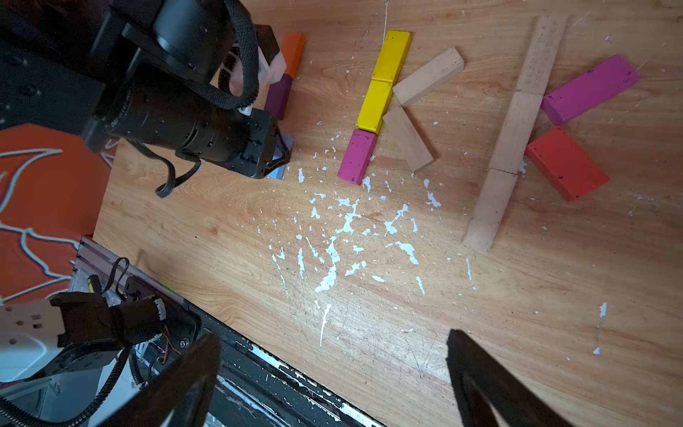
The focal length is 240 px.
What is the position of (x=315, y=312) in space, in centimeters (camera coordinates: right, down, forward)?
(-2.5, 12.5, 30.9)

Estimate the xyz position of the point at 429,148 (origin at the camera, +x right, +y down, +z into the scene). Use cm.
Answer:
(11.1, -6.6, 27.9)

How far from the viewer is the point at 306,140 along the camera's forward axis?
0.34m

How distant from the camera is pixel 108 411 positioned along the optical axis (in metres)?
0.44

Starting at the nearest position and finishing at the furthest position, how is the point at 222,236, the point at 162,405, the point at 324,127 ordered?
1. the point at 162,405
2. the point at 324,127
3. the point at 222,236

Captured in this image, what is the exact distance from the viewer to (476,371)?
0.253 ft

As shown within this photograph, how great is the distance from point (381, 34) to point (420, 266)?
11.23 inches

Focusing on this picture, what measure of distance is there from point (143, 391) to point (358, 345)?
0.25 meters

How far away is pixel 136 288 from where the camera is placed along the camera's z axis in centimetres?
43.6

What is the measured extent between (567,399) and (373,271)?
0.20m

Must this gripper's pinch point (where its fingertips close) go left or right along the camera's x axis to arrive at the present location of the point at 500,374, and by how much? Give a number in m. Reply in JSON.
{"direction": "right", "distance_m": 0.048}

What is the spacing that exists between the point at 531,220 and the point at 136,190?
65.1 centimetres

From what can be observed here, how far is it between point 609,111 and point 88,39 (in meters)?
0.41

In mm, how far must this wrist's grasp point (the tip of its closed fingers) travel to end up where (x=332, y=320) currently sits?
219

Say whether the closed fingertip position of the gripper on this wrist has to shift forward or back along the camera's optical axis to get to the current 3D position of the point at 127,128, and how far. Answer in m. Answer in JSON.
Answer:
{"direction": "forward", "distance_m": 0.075}

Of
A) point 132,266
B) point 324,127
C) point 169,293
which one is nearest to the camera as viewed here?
point 324,127

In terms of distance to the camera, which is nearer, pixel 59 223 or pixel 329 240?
pixel 329 240

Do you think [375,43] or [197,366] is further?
[375,43]

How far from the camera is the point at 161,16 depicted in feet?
0.51

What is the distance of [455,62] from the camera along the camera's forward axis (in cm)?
26.6

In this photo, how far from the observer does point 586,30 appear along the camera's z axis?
0.773 ft

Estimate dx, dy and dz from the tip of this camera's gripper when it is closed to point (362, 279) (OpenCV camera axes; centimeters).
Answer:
(3.3, 3.0, 19.6)

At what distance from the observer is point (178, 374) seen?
0.237ft

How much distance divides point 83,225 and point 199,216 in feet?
1.15

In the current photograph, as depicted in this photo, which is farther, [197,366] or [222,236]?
[222,236]

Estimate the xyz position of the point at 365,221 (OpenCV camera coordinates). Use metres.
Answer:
(0.038, 0.014, 0.298)

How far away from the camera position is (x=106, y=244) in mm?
502
